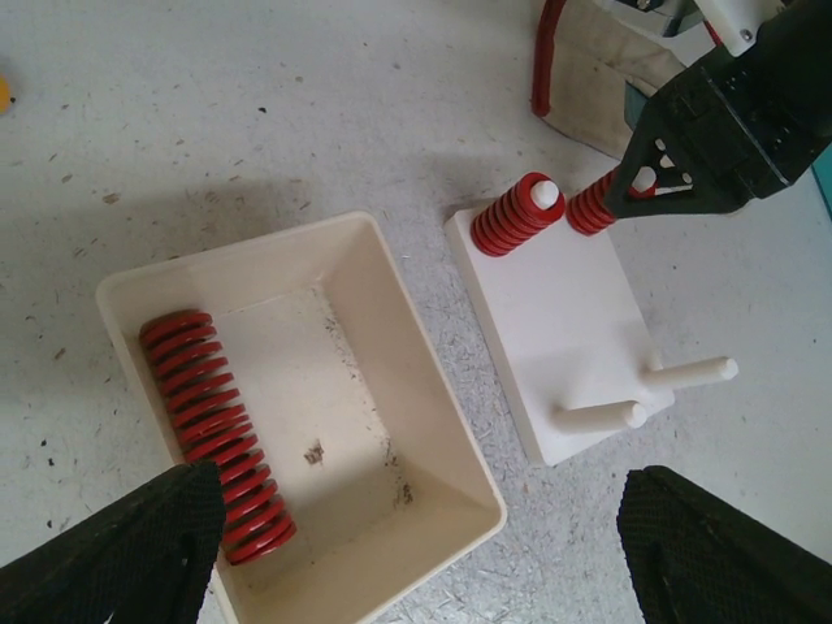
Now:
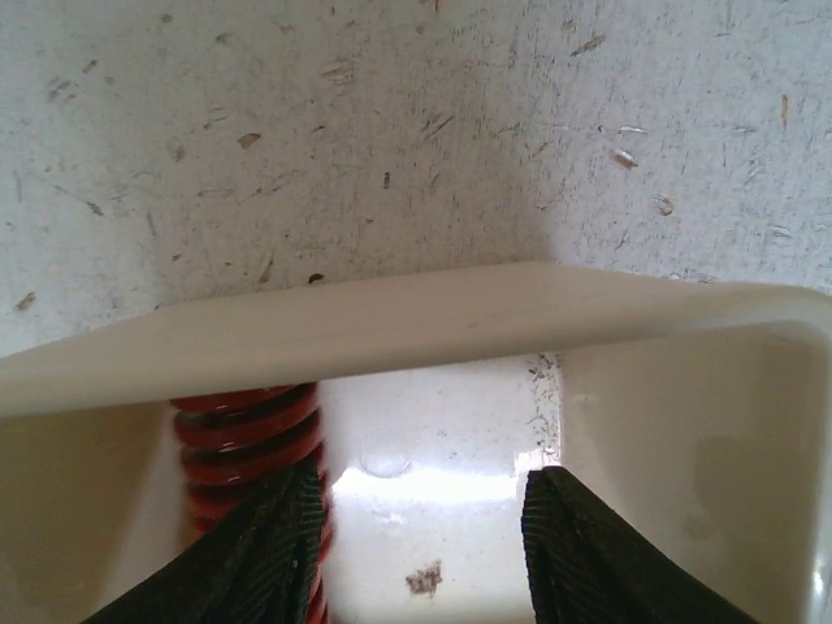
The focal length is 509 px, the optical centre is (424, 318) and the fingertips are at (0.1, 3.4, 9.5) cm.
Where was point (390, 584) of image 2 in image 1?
[297, 460]
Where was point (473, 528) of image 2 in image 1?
[329, 416]
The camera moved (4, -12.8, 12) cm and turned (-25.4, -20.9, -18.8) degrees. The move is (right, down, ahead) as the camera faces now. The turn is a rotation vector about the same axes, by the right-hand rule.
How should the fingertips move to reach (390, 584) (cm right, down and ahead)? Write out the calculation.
Match in image 1: (297, 460)
Lens distortion: small
Without the rotation = (297, 460) rotated by (25.4, 20.9, 18.8) degrees = (485, 214)
Disparity in y = 214 - 584 = -370 px
Pixels from centre = 214 - 318 = -104 px
Depth = (focal length × move down - pixels from centre × move ahead) / disparity = (509 × (-12.8) - (-104) × 12) / (-370) = (-6515.2 - (-1248)) / (-370) = -5267.2 / (-370) = 14.2 cm
Right of the camera = (x - centre x) × depth / focal length = (390 - 424) × 14.2 / 509 = -0.9 cm
Down from the camera = (y - centre y) × depth / focal length = (584 - 318) × 14.2 / 509 = 7.4 cm
From the fingertips = (right, down, depth) - fingertips = (-0.9, 7.4, 14.2) - (0.1, 3.4, 9.5) = (-1.0, 4.0, 4.7) cm
Is that point where the fingertips would close? no
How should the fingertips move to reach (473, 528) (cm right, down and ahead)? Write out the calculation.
Match in image 1: (329, 416)
Lens distortion: small
Without the rotation = (329, 416) rotated by (25.4, 20.9, 18.8) degrees = (528, 183)
Disparity in y = 183 - 528 = -345 px
Pixels from centre = 183 - 318 = -135 px
Depth = (focal length × move down - pixels from centre × move ahead) / disparity = (509 × (-12.8) - (-135) × 12) / (-345) = (-6515.2 - (-1620)) / (-345) = -4895.2 / (-345) = 14.2 cm
Right of the camera = (x - centre x) × depth / focal length = (473 - 424) × 14.2 / 509 = 1.4 cm
Down from the camera = (y - centre y) × depth / focal length = (528 - 318) × 14.2 / 509 = 5.9 cm
From the fingertips = (right, down, depth) - fingertips = (1.4, 5.9, 14.2) - (0.1, 3.4, 9.5) = (1.3, 2.5, 4.7) cm
Is that point where the fingertips would close? no
